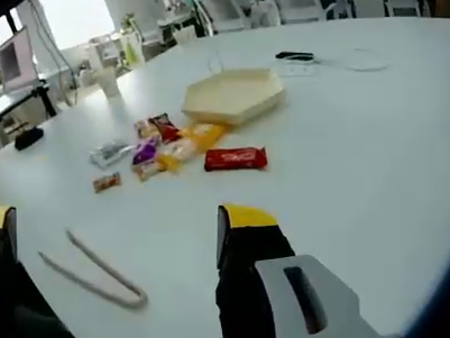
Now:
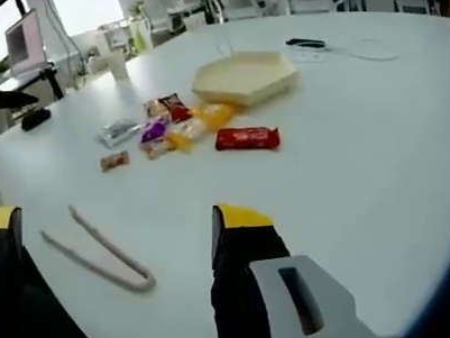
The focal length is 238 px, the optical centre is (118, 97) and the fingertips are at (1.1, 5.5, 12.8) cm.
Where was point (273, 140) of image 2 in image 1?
[260, 160]
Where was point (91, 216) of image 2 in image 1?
[87, 238]
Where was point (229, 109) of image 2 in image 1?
[219, 129]
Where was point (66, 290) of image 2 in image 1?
[66, 310]
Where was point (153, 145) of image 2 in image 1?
[143, 167]
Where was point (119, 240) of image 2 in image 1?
[114, 261]
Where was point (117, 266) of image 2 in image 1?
[112, 285]
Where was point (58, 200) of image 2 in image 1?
[55, 221]
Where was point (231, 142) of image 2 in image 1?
[220, 162]
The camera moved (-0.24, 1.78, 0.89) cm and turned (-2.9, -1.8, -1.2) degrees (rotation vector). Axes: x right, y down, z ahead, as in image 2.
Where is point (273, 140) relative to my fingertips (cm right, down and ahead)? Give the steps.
In image 1: (260, 160)
Lens distortion: too large to triangulate
Estimated depth ≈ 23.6 cm
Right of the camera ≈ 18.5 cm
Down from the camera ≈ 5.2 cm
Offset = (right, down, depth) - fingertips = (18.5, 5.2, 23.6) - (1.1, 5.5, 12.8) = (17.4, -0.3, 10.8) cm
Would the fingertips close on that exact spot? no
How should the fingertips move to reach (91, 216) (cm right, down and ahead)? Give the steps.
In image 1: (87, 238)
Lens distortion: too large to triangulate
Estimated depth ≈ 25.3 cm
Right of the camera ≈ -3.1 cm
Down from the camera ≈ 13.9 cm
Offset = (right, down, depth) - fingertips = (-3.1, 13.9, 25.3) - (1.1, 5.5, 12.8) = (-4.2, 8.4, 12.5) cm
Would the fingertips close on that exact spot? no
